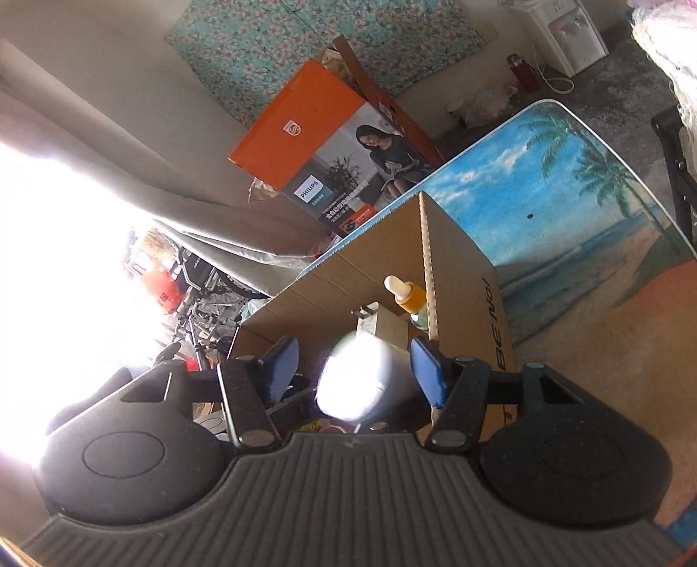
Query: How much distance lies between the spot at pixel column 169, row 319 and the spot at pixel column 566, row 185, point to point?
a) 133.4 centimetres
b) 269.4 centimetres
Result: b
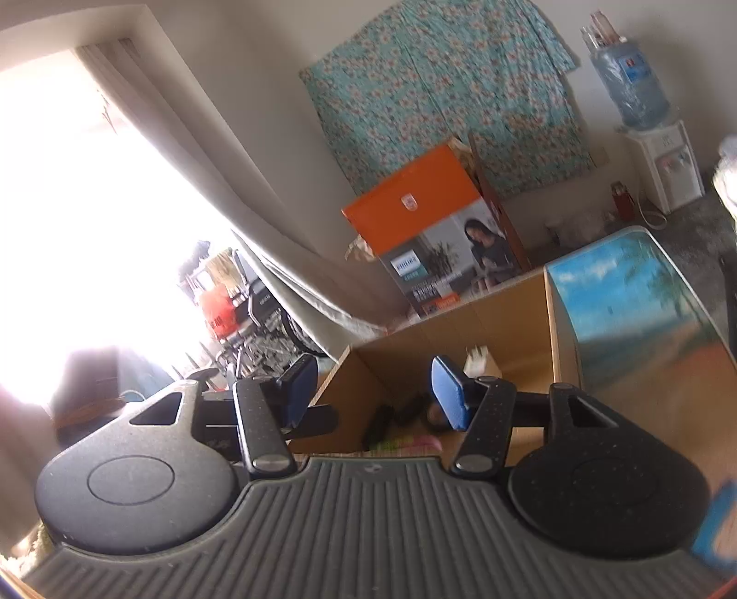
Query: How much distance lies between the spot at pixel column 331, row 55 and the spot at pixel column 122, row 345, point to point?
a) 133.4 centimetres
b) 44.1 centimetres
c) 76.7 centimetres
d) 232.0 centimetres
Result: d
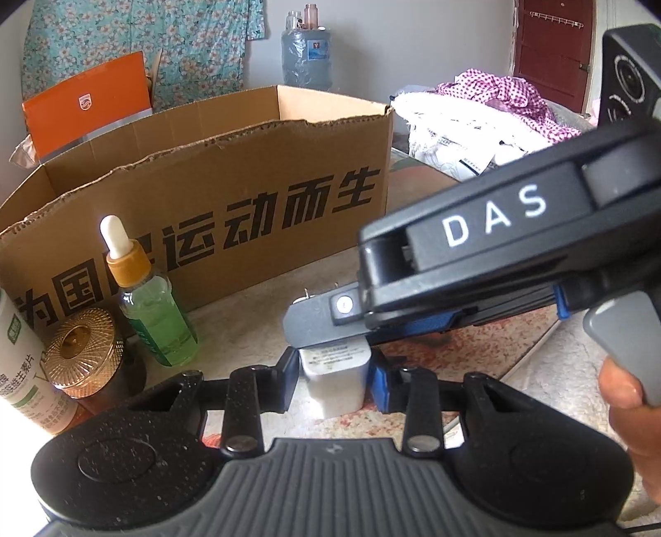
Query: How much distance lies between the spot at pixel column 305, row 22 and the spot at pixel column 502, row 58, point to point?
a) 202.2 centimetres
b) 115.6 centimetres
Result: a
